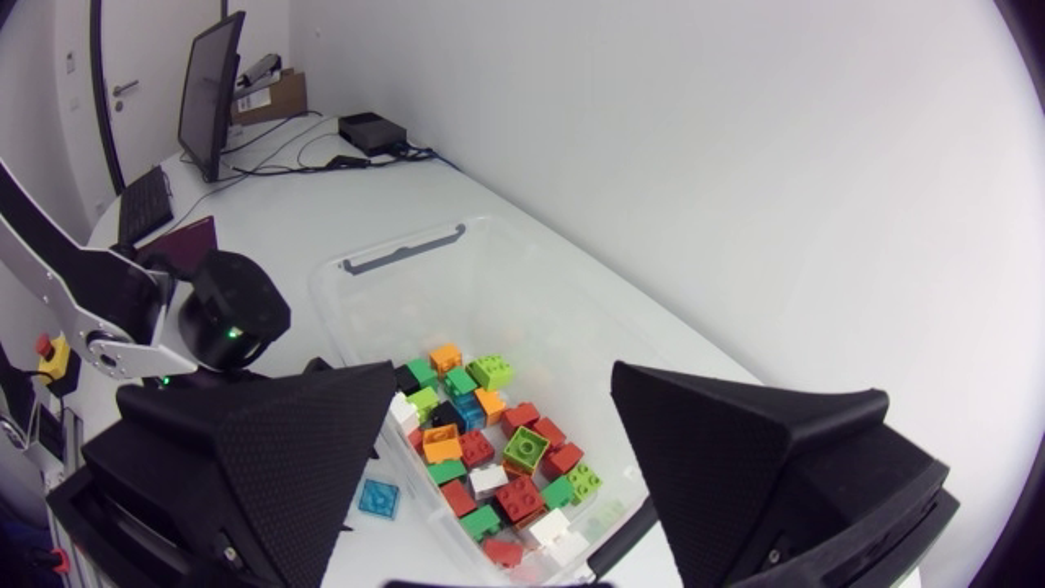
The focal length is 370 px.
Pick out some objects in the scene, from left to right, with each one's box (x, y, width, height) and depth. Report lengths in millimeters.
brown cardboard box: [232, 69, 75, 57], 1663 mm
clear plastic bin: [310, 217, 356, 366], 387 mm
blue toy brick: [358, 479, 42, 40], 274 mm
green toy brick: [407, 358, 31, 31], 377 mm
orange toy brick: [423, 425, 39, 39], 295 mm
green toy brick: [428, 459, 39, 26], 291 mm
orange toy brick: [429, 343, 33, 34], 387 mm
red toy brick: [441, 479, 36, 39], 277 mm
green toy brick: [444, 368, 33, 29], 372 mm
orange toy brick: [459, 430, 36, 39], 326 mm
green toy brick: [460, 505, 43, 37], 258 mm
green toy brick: [467, 354, 47, 36], 365 mm
red toy brick: [495, 475, 49, 48], 268 mm
orange toy brick: [500, 402, 40, 36], 350 mm
green toy brick: [505, 426, 45, 48], 313 mm
green toy brick: [540, 475, 35, 35], 286 mm
red toy brick: [540, 443, 43, 37], 310 mm
green toy brick: [567, 462, 36, 43], 310 mm

